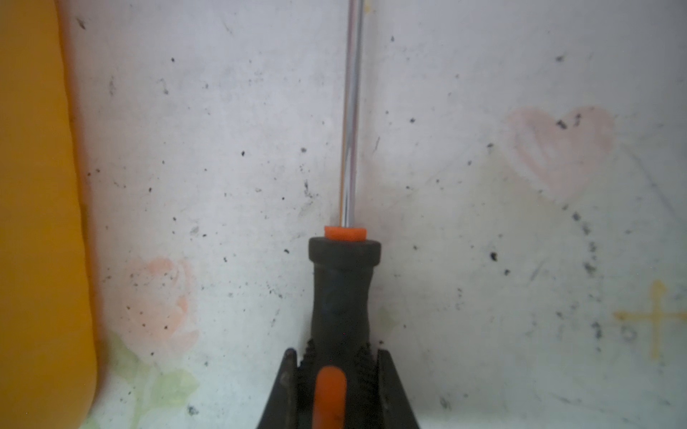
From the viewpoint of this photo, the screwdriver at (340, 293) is 7.7 centimeters away.
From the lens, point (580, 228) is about 8.6 centimeters away.
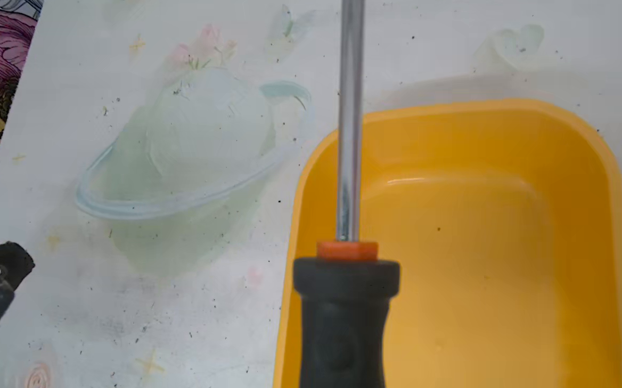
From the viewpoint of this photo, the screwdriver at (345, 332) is 7.3 centimeters away.
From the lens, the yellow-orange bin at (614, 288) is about 14.0 centimeters away.
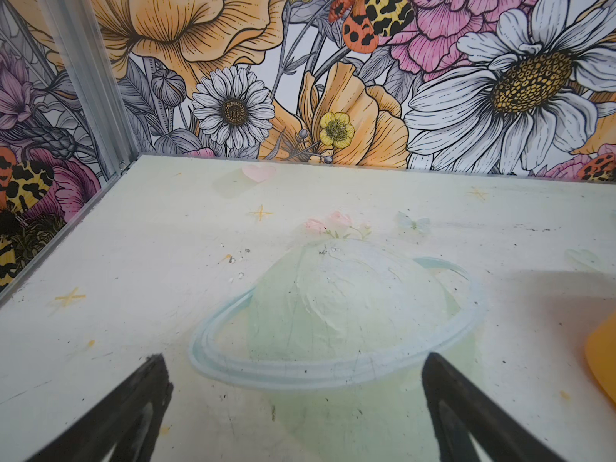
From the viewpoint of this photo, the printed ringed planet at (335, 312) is 23.6 centimeters away.
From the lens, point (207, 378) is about 18.7 centimeters away.
